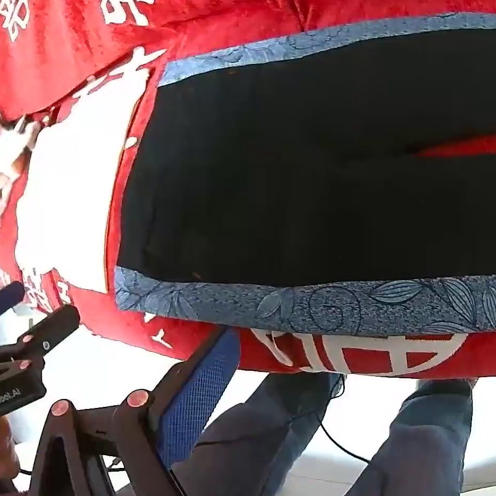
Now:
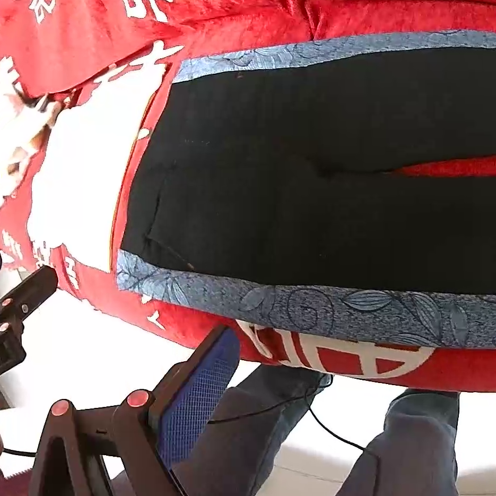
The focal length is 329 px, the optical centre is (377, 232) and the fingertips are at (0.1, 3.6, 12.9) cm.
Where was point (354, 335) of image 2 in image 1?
[383, 330]
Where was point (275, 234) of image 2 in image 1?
[288, 232]
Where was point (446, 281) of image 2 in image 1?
[476, 262]
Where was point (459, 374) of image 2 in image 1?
[493, 358]
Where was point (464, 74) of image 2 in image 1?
[468, 54]
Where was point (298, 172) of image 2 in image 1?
[305, 165]
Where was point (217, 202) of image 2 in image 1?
[218, 205]
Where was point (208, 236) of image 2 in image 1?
[211, 242]
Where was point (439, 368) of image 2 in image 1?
[472, 355]
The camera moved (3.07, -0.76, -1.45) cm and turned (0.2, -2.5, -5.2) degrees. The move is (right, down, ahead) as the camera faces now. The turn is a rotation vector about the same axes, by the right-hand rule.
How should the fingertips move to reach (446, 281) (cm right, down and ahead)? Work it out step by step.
In image 1: (476, 262)
Lens distortion: small
With the camera's turn undone = (476, 262) rotated by (-0.2, 2.5, 5.2) degrees = (489, 273)
Disparity in x = 489 - 446 = 43 px
Pixels from centre = 489 - 377 = 112 px
Depth = (focal length * move right - pixels from centre * move ahead) / disparity = (329 * 3.07 - 112 * (-1.45)) / 43 = (1010.03 - (-162.4)) / 43 = 1172.43 / 43 = 27.3 cm
Right of the camera ~ 5.9 cm
Down from the camera ~ 4.1 cm
Offset = (right, down, depth) - fingertips = (5.9, 4.1, 27.3) - (0.1, 3.6, 12.9) = (5.8, 0.5, 14.4) cm
Would closing now pinch that exact spot? no
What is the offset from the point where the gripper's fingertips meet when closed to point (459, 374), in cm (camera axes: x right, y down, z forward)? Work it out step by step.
In image 1: (493, 358)
Lens distortion: too large to triangulate
Estimated depth ~ 28.5 cm
Right of the camera ~ 7.7 cm
Down from the camera ~ 13.5 cm
Offset = (right, down, depth) - fingertips = (7.7, 13.5, 28.5) - (0.1, 3.6, 12.9) = (7.6, 9.9, 15.6) cm
Would closing now pinch that exact spot? no
